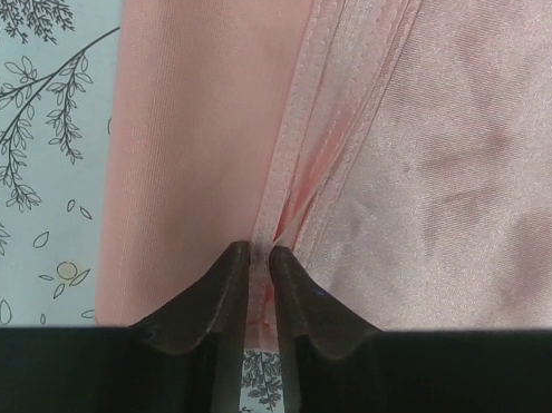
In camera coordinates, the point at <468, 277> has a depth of 6.3 inches.
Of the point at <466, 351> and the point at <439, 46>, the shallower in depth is the point at <466, 351>.
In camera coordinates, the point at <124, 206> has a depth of 5.7 inches.
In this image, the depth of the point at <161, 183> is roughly 5.5 inches.
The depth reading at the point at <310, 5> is 4.8 inches.
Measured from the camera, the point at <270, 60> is 5.1 inches away.
